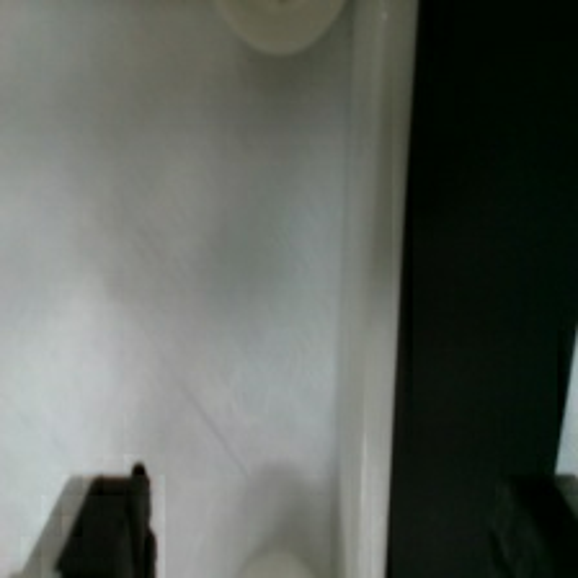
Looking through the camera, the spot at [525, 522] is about 7 cm away.
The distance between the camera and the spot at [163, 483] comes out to 12 cm.
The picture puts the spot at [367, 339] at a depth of 12 cm.
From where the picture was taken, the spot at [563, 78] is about 11 cm away.
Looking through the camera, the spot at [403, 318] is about 12 cm away.
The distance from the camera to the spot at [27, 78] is 10 cm.
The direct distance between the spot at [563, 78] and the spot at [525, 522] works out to 7 cm.
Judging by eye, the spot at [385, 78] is 11 cm from the camera.
